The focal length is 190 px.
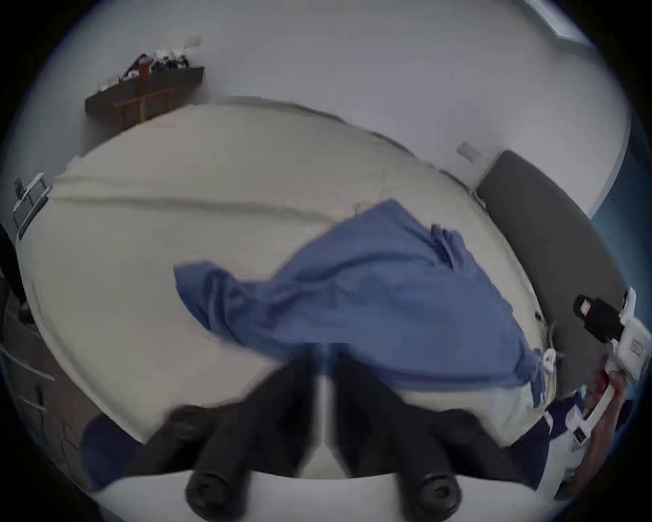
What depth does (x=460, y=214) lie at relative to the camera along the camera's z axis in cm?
66.1

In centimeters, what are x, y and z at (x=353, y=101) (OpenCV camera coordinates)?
(16.9, -99.7, 92.2)

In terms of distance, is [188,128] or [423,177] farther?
[423,177]

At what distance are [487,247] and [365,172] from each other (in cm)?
54.9

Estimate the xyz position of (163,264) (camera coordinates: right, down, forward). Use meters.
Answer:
(-0.190, 0.004, 0.173)

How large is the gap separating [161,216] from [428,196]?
0.756 meters

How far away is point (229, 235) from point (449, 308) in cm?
35.4

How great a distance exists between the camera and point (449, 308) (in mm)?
273

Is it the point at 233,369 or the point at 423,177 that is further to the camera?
the point at 423,177

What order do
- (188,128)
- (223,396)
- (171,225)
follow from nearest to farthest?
(223,396) < (171,225) < (188,128)

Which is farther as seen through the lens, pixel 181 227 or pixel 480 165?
pixel 480 165

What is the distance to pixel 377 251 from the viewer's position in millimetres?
287

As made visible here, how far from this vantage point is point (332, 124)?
0.888 metres

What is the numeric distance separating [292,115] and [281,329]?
40.76 inches

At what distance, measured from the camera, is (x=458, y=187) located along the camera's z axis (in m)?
1.069

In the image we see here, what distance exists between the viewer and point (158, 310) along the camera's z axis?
5.63 inches

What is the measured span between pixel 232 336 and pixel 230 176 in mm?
291

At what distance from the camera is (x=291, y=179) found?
1.202ft

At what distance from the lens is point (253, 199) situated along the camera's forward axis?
0.290 m

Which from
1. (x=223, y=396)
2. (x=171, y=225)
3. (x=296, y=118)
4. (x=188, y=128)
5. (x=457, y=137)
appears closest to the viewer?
(x=223, y=396)

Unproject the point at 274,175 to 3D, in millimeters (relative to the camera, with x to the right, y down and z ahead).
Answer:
(-105, -176, 359)

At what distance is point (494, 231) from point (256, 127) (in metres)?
1.262

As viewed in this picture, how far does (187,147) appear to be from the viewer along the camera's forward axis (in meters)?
0.343
